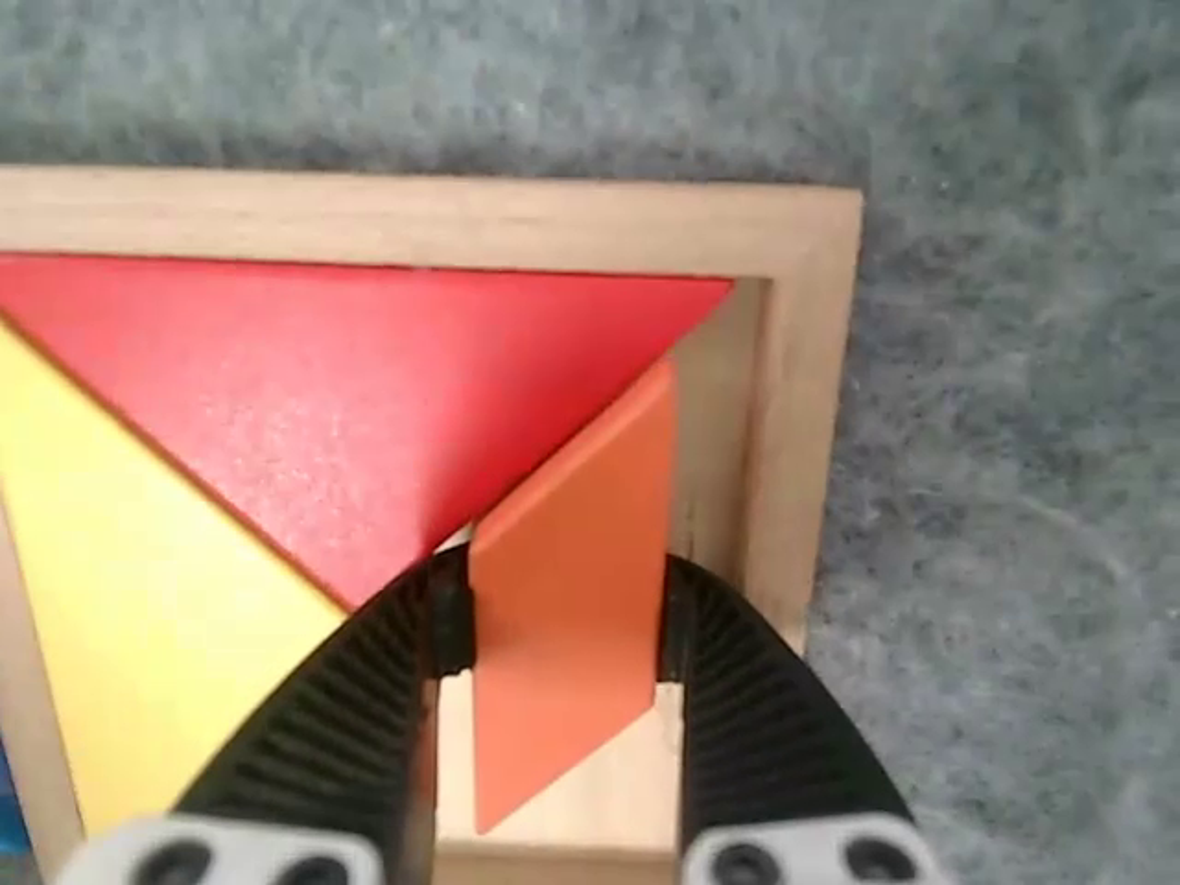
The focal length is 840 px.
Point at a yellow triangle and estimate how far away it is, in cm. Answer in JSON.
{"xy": [131, 607], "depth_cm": 12.8}
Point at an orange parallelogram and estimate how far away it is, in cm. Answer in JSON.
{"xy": [568, 600], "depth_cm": 11.4}
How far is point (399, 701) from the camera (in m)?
0.09
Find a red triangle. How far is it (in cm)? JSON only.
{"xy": [332, 388], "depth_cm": 11.4}
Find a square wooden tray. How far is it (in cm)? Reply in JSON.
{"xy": [812, 367], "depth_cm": 10.7}
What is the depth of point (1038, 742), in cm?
13.7
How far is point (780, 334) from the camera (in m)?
0.11
